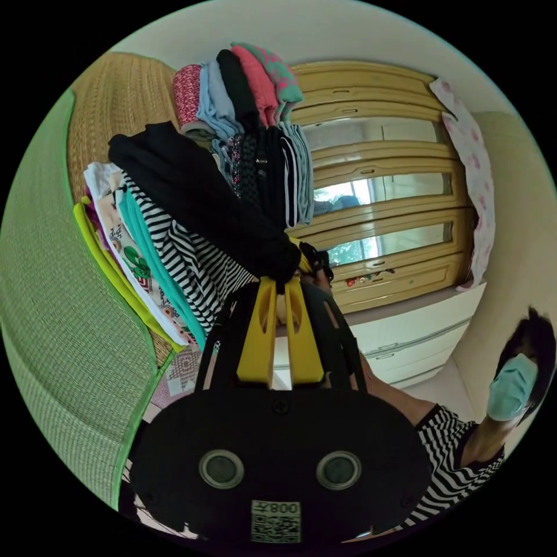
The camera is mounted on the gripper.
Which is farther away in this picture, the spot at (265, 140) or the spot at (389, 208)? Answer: the spot at (389, 208)
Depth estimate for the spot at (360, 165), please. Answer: 65 cm
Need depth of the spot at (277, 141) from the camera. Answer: 37 cm
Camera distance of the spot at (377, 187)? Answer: 72 cm
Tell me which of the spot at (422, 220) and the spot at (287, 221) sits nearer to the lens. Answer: the spot at (287, 221)
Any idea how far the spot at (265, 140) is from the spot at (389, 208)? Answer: 80 cm
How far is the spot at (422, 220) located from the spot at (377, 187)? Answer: 43 cm
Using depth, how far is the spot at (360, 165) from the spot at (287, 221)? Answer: 58 cm
